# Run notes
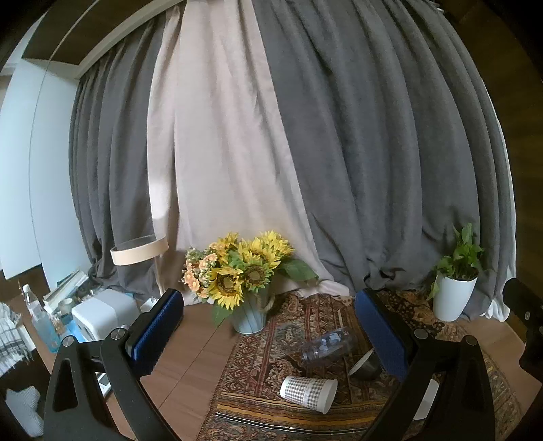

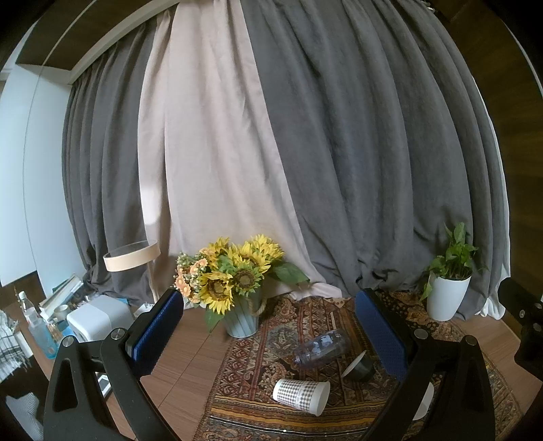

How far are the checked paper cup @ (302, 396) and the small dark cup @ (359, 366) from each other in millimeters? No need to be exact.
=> 129 millimeters
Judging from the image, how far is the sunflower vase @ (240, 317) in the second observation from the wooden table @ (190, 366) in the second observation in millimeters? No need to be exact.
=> 194 millimeters
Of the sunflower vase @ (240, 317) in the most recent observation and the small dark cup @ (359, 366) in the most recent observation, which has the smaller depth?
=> the small dark cup
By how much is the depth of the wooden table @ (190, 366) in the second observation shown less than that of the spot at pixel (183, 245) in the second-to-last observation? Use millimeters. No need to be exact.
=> 304 millimeters
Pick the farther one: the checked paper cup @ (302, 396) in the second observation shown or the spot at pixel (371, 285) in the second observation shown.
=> the spot at pixel (371, 285) in the second observation shown
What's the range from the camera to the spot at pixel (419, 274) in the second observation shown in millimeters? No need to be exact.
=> 549 millimeters
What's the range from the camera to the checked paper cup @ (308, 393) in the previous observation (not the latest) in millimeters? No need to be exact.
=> 274 millimeters
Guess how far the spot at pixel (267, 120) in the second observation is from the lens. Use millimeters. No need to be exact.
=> 564 millimeters
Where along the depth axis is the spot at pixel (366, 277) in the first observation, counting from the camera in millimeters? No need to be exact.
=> 576 millimeters
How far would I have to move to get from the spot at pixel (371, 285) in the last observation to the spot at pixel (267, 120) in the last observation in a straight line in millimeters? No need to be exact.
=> 608 millimeters
